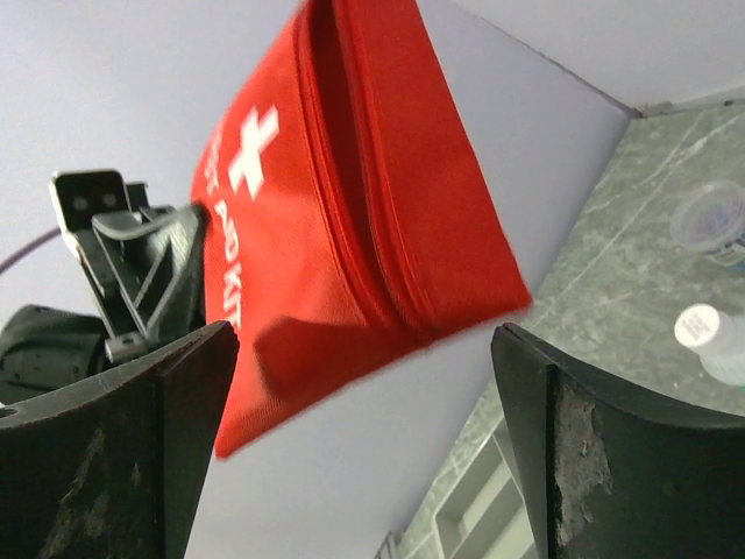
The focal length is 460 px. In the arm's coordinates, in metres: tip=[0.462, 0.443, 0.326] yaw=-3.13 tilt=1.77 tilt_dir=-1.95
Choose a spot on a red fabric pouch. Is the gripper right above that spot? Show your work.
Red fabric pouch: at (357, 249)
Going straight down, the gripper lands at: (371, 327)
Offset right in the image: about 0.030 m (as if seen from straight overhead; perspective puts the point's pixel left of the landing spot)
Offset up in the image: about -0.019 m (as if seen from straight overhead; perspective puts the point's pixel above the landing spot)
Image right, in the arm's axes = (cos(yaw), sin(yaw)) = (cos(-3.13), sin(-3.13)) = (-1.000, -0.012)
Image up, in the arm's axes = (-sin(yaw), cos(yaw)) = (0.012, -1.000)
Move = offset right * image right + offset up * image up = 0.030 * (-1.000, -0.012) + (-0.019) * (0.012, -1.000) = (-0.030, 0.019) m
Target = tip + move = (0.462, 0.443) + (-0.030, 0.019) = (0.432, 0.462) m
Length of the move = sqrt((-0.030)^2 + 0.019^2) = 0.036 m
Lined up (within 0.02 m)? 0.036 >= 0.02, so no
